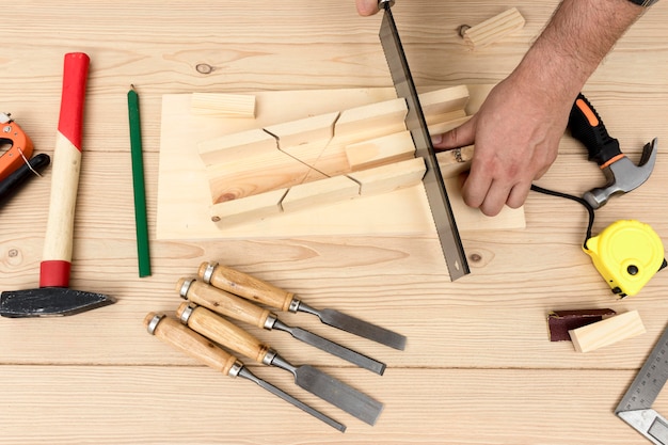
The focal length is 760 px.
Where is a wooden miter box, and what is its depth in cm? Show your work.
Position in the image: (325, 158)
Opposite edges: (210, 186), (468, 117)
Span in the image = √((468 − 210)² + (186 − 117)²) = 267 px
Real span ≈ 30.8 cm
Distance = focal length × real span ÷ span in the image = 760 × 30.8 ÷ 267 = 87.7 cm
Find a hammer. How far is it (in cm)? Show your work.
Position in the image: (608, 154)
Opposite edges: (574, 102), (632, 189)
Span in the image = √((632 − 574)² + (189 − 102)²) = 105 px
Real span ≈ 12.4 cm
Distance = focal length × real span ÷ span in the image = 760 × 12.4 ÷ 105 = 89.8 cm
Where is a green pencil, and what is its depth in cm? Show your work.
Position in the image: (139, 186)
Opposite edges: (132, 85), (145, 275)
Span in the image = √((145 − 132)² + (275 − 85)²) = 190 px
Real span ≈ 22.3 cm
Distance = focal length × real span ÷ span in the image = 760 × 22.3 ÷ 190 = 89.2 cm
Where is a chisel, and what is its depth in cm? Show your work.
Position in the image: (272, 358)
Opposite edges: (178, 308), (377, 415)
Span in the image = √((377 − 178)² + (415 − 308)²) = 226 px
Real span ≈ 24.6 cm
Distance = focal length × real span ÷ span in the image = 760 × 24.6 ÷ 226 = 82.7 cm
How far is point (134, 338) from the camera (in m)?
0.85
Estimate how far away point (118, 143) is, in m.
0.92
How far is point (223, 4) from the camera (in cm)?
98.3
